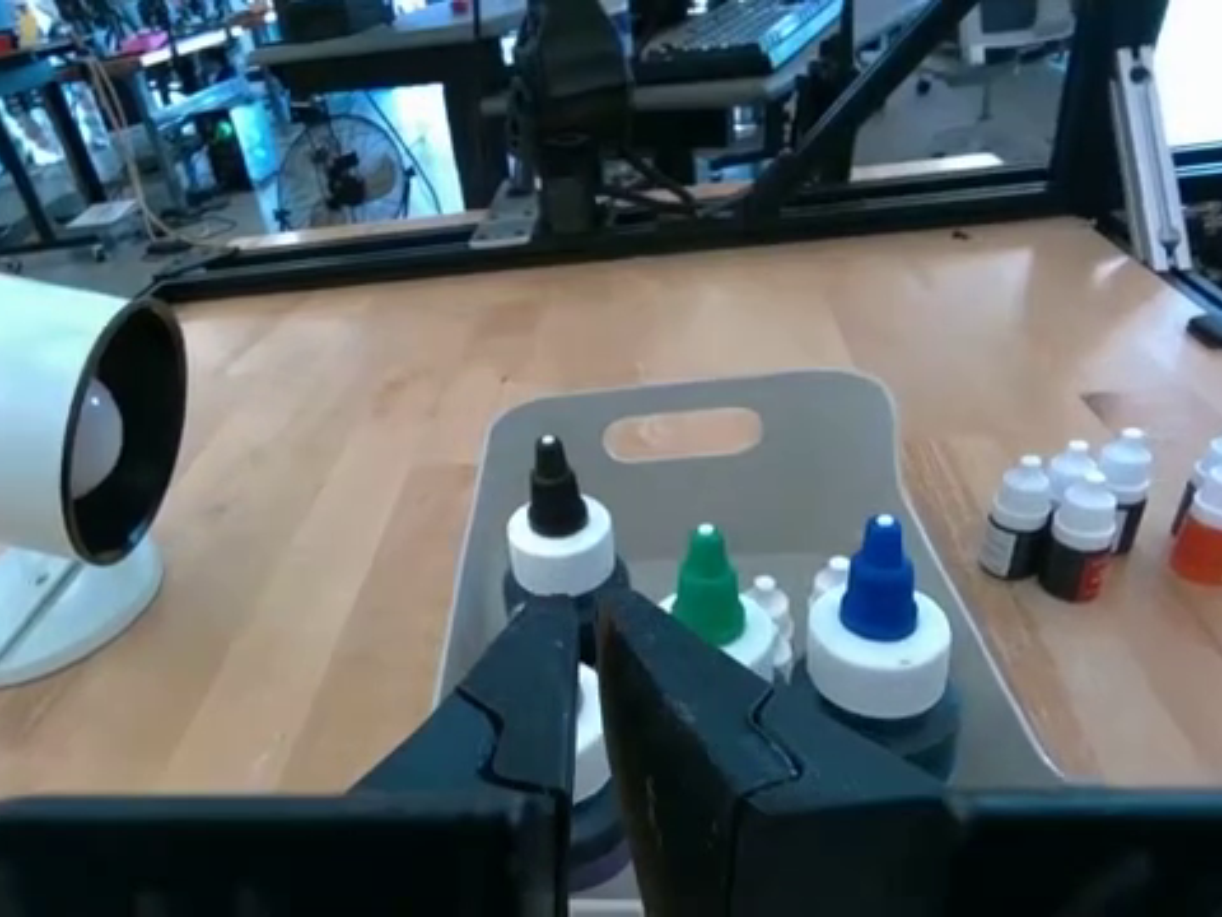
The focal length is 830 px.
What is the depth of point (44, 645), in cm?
34.9
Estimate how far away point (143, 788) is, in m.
0.290
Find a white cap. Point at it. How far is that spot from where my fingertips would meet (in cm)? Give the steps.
Where the fingertips would meet: pixel (577, 613), depth ~ 11.0 cm
White cap: pixel (1022, 505), depth ~ 28.8 cm
Forward = object depth - fingertip depth = 28.8 - 11.0 = 17.8 cm
Right of the fingertips ~ 17.3 cm
Down from the fingertips ~ -0.6 cm
Distance = sqrt(forward**2 + right**2 + down**2) = sqrt(17.8**2 + 17.3**2 + (-0.6)**2) = 24.8 cm
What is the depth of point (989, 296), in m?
0.500
